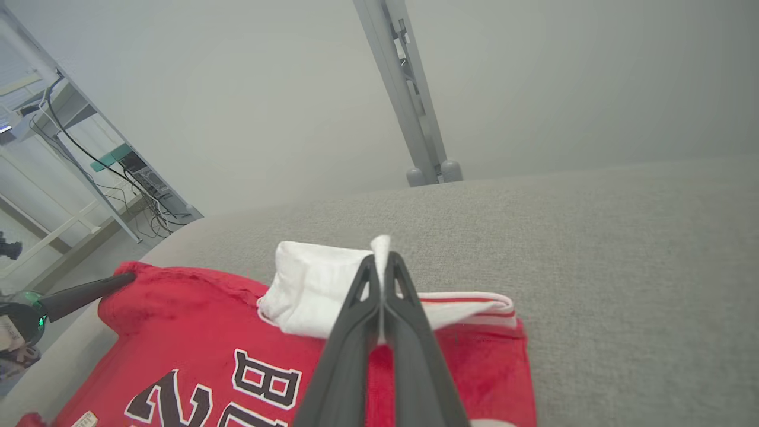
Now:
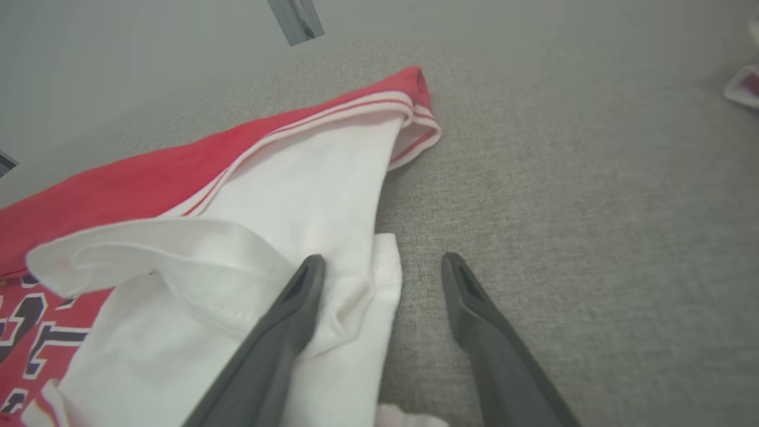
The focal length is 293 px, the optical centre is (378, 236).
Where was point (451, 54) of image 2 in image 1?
[576, 330]
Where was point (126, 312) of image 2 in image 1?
out of view
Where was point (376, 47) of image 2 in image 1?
[491, 266]
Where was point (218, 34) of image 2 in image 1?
[349, 136]
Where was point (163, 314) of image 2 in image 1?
out of view
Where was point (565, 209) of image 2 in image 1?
out of view
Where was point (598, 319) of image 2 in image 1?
out of view
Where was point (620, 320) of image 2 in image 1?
out of view
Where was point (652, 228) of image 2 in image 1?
out of view
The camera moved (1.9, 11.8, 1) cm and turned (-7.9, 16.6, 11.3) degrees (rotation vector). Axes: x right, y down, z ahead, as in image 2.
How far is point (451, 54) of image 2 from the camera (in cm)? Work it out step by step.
Same point in image 1: (576, 330)
Lens distortion: small
Without the rotation = (576, 330) rotated by (7.9, -16.6, -11.3) degrees = (476, 251)
Shift in y = 251 − 54 = 197 px
Pixels from centre = 251 − 236 = 15 px
Depth = (focal length × move down − pixels from centre × move ahead) ÷ shift = (293 × 11.8 − 15 × 1) ÷ 197 = (3457.4 − 15) ÷ 197 = 3442.4 ÷ 197 = 17.5 cm
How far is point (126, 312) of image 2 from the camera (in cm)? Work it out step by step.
Same point in image 1: out of view, so can't triangulate
Depth by eye ≈ 11.1 cm
